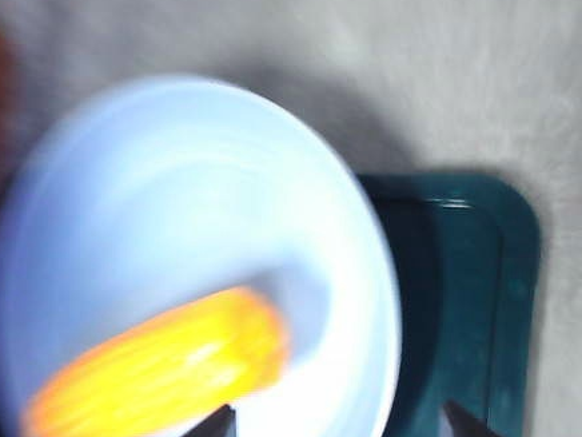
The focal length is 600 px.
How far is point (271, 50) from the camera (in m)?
0.271
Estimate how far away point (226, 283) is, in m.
0.270
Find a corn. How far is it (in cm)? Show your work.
Pixel: (160, 370)
Edge pixels: (131, 328), (174, 425)
Apparent span = sqrt((174 - 131)^2 + (425 - 328)^2) = 106 px
Actual span ≈ 4.2 cm
Depth = focal length * actual span / apparent span = 600 * 4.2 / 106 = 23.8 cm
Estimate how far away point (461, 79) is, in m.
0.236
